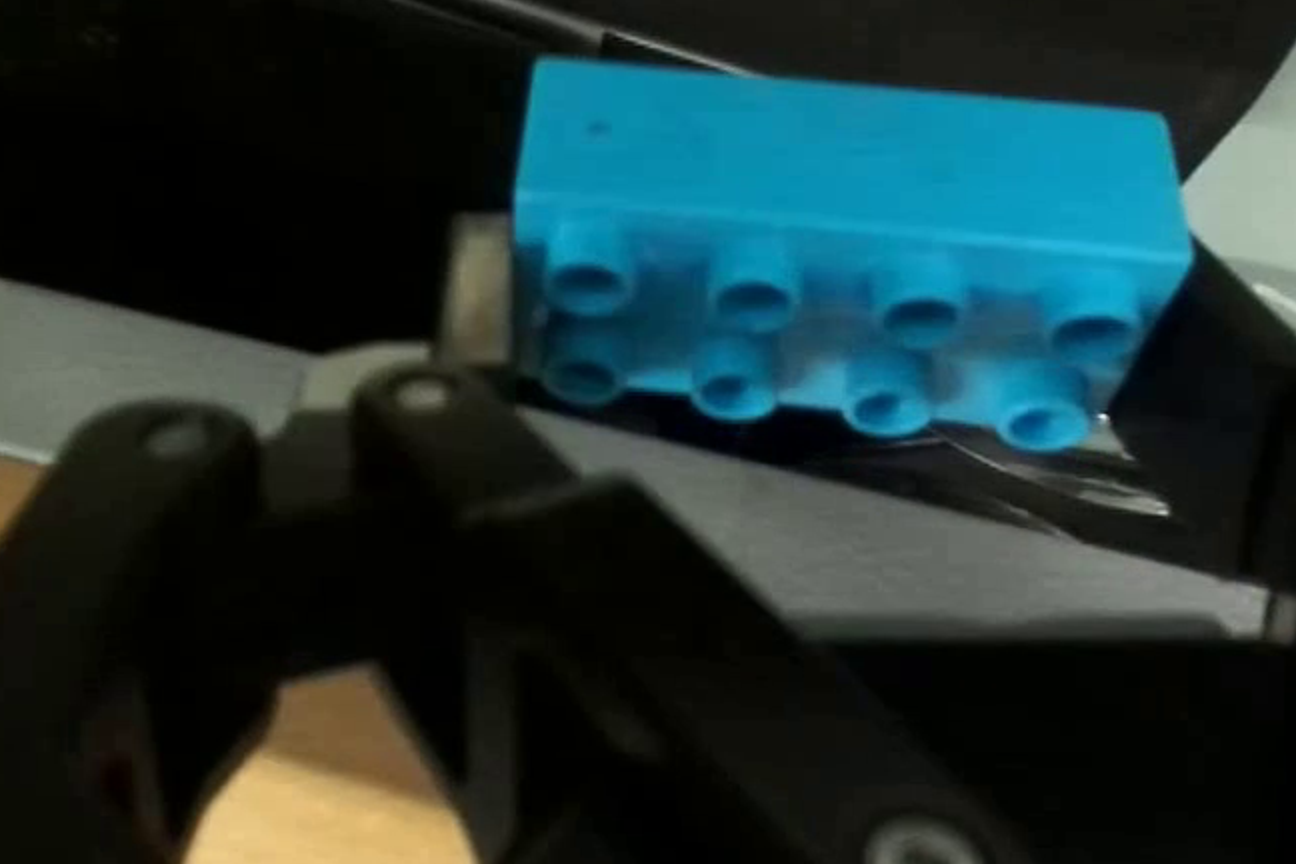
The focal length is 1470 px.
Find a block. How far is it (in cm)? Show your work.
Location: (881, 257)
Opposite edges: (836, 413), (865, 86)
Size in the image = √((865 - 836)² + (413 - 86)²) = 328 px
Physical size ≈ 3.4 cm
Depth = focal length · physical size / size in the image = 1470 · 3.4 / 328 = 15.2 cm
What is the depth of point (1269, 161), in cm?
27.2
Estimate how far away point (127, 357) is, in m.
0.250
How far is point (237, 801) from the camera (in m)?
0.205
